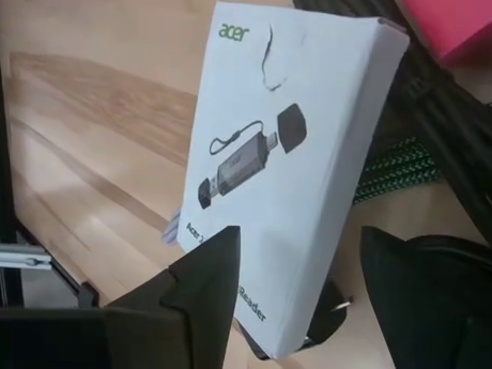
* **Up/down (gripper camera) from the tool axis to the white box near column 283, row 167:** Up
* **the white box depth (from camera):** 5 inches
